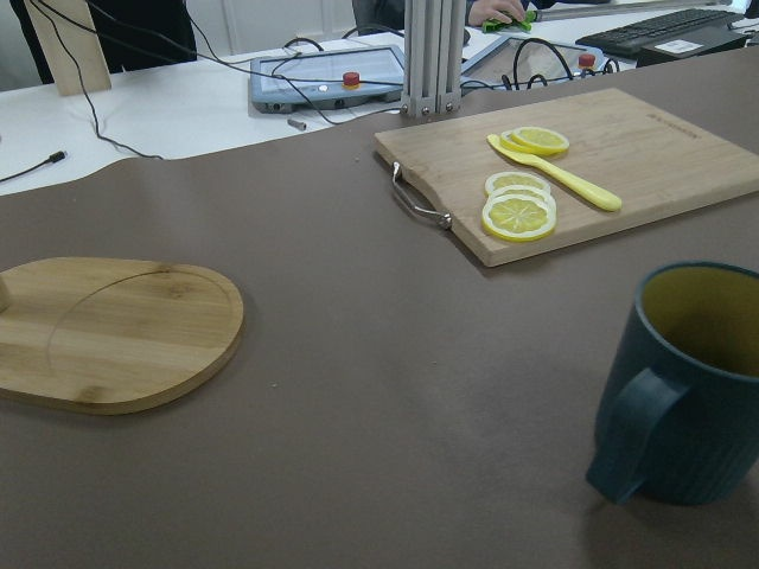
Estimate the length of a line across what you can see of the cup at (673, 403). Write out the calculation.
Physical size ≈ 12.0 cm
Opposite edges: (671, 501), (678, 263)
Size in the image = √((678 − 671)² + (501 − 263)²) = 238 px
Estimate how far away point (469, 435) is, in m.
0.315
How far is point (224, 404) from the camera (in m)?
0.336
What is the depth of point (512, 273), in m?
0.430
